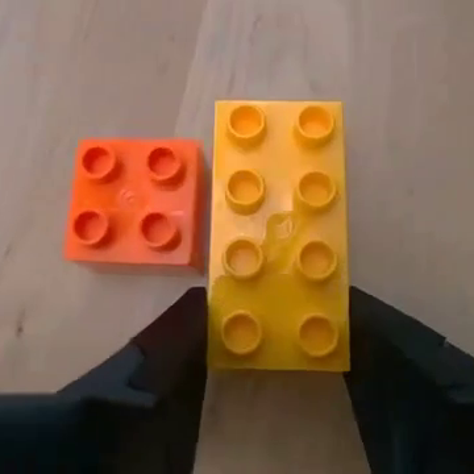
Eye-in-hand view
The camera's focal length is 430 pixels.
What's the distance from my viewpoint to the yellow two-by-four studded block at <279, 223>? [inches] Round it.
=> 4 inches.
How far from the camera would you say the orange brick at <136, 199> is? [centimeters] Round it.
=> 10 centimeters.
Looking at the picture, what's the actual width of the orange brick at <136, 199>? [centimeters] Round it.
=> 3 centimeters.
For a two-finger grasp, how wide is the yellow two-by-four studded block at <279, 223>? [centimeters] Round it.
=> 3 centimeters.
